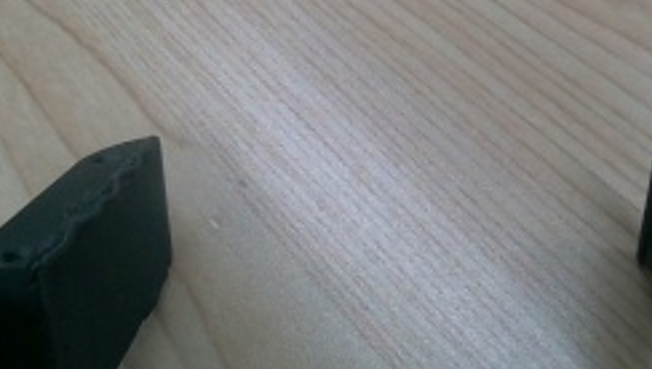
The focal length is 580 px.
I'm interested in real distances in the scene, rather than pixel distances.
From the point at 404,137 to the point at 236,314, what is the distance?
0.044 m

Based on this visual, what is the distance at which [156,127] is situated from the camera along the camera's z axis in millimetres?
113

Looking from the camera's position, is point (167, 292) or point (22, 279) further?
point (167, 292)

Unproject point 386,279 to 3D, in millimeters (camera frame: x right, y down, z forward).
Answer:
(10, 16, 101)

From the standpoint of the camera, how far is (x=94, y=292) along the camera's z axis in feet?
0.213

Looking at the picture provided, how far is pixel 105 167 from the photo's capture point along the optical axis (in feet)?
0.246

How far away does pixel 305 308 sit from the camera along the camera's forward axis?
0.099 metres

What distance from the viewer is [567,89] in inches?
4.44

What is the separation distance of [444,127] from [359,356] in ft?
0.148

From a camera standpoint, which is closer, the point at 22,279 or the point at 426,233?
the point at 22,279

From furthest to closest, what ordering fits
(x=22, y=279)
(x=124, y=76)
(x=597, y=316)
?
(x=124, y=76) → (x=597, y=316) → (x=22, y=279)

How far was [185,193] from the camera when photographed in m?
0.108

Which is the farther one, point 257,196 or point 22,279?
point 257,196

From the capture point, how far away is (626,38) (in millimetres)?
116

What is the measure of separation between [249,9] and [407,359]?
0.078m

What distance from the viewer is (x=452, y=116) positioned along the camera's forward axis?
112mm

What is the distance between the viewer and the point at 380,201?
0.348ft

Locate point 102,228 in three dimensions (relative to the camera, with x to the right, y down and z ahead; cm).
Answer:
(-2.5, 0.5, 6.6)

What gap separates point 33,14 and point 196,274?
0.231 ft

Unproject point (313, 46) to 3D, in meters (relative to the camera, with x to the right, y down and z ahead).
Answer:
(-0.002, -0.029, 0.119)

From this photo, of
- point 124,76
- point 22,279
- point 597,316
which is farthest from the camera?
point 124,76

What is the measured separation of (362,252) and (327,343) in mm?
16
